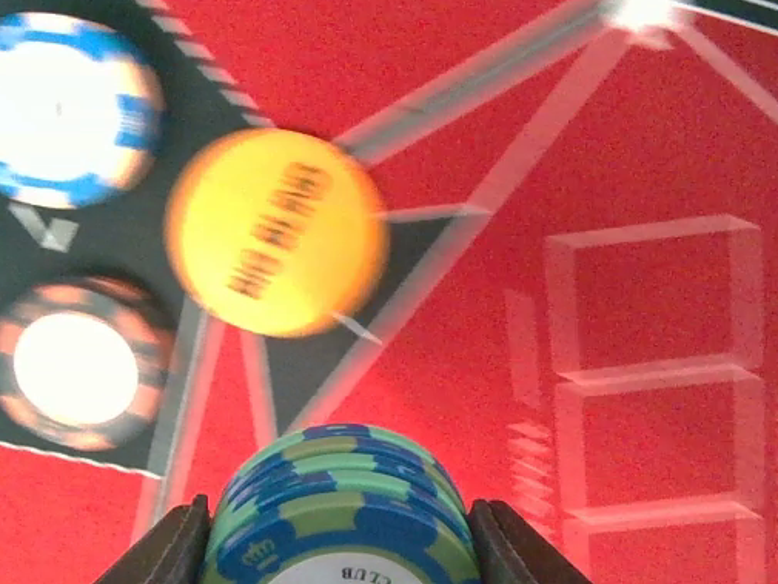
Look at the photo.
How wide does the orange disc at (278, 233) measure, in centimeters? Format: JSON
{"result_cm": 5.4}
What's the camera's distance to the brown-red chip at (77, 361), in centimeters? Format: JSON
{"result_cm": 14.3}
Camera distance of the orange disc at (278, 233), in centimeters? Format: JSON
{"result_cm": 14.2}
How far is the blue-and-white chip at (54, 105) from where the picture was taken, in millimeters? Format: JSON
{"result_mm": 126}
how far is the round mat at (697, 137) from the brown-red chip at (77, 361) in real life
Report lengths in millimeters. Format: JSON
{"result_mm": 155}
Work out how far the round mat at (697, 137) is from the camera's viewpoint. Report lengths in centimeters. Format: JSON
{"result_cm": 14.0}
